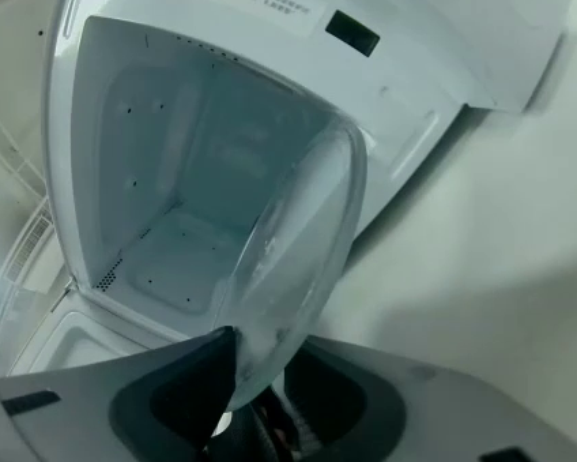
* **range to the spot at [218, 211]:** 16.6 inches.
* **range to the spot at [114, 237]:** 8.4 inches.
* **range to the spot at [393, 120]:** 3.5 inches.
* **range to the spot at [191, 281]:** 11.6 inches.
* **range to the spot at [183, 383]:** 2.2 inches.
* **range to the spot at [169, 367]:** 2.2 inches.
